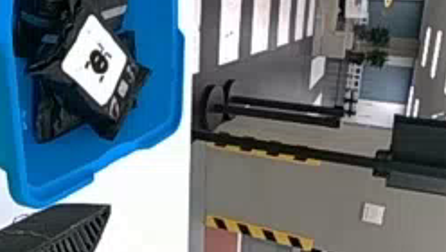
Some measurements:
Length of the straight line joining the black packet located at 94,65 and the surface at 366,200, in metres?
2.409 metres
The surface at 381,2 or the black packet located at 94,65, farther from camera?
the surface at 381,2
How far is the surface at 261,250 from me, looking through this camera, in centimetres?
490.5 centimetres
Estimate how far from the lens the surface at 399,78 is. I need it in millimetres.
11238 millimetres
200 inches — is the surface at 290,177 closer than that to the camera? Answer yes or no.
yes
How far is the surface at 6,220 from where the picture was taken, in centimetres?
37.3 centimetres
